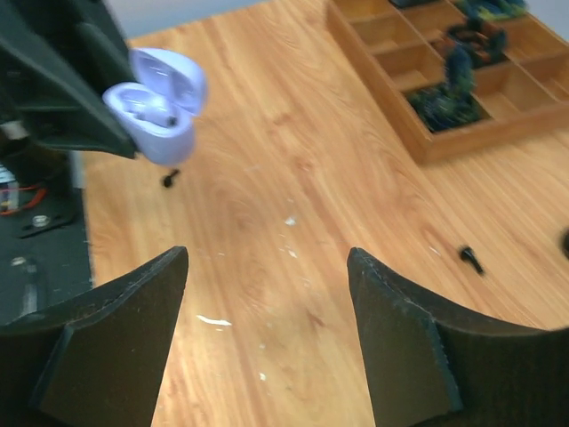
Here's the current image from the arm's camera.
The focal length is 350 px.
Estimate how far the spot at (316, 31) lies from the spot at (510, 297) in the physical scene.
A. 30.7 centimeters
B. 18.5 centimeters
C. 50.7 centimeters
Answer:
C
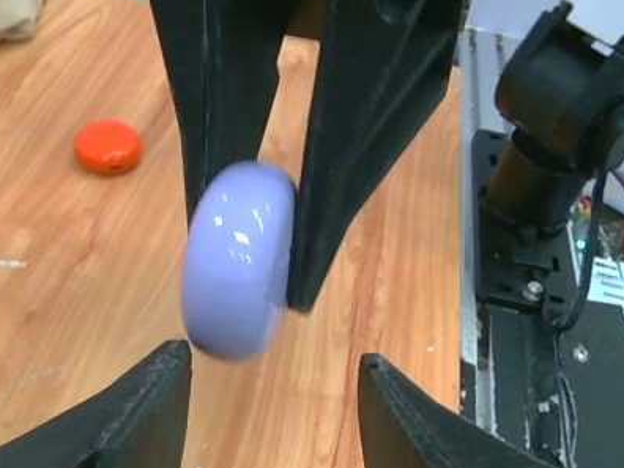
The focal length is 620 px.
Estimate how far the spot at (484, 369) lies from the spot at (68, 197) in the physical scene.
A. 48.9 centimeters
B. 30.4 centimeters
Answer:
B
